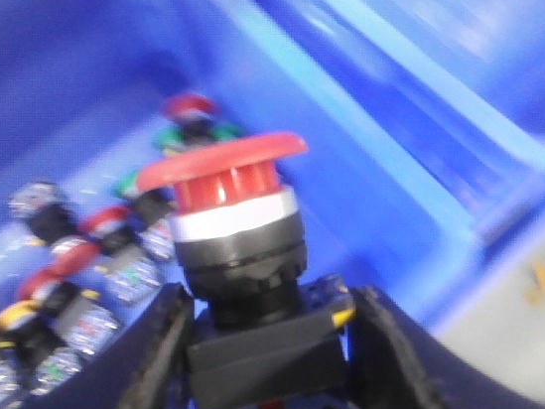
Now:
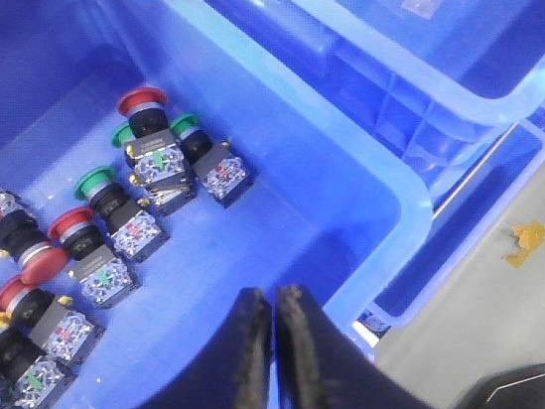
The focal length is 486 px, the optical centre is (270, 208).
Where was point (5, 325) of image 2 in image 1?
[30, 313]
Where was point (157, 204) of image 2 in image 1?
hidden
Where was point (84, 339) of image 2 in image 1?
[105, 334]
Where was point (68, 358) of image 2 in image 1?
[88, 352]
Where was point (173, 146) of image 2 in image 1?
hidden
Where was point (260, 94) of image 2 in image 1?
[310, 113]
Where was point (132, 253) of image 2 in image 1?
[160, 254]
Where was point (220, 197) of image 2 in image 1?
hidden
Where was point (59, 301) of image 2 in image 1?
[83, 294]
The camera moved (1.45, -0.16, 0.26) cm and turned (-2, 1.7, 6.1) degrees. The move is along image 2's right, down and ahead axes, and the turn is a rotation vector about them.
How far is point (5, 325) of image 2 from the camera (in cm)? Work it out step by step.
Same point in image 1: (30, 313)
Lens distortion: small
Without the rotation = (30, 313) rotated by (2, -1.7, -6.1) degrees = (26, 323)
Shift in x = 26 - 5 = 21 px
Pixels from centre = 26 - 270 = -244 px
Depth = (focal length * move right - pixels from centre * move ahead) / shift = (486 * 1.45 - (-244) * 0.26) / 21 = (704.7 - (-63.44)) / 21 = 768.14 / 21 = 36.6 cm
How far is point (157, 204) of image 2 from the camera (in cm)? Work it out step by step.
Same point in image 1: hidden, so can't triangulate
Depth: about 38.0 cm
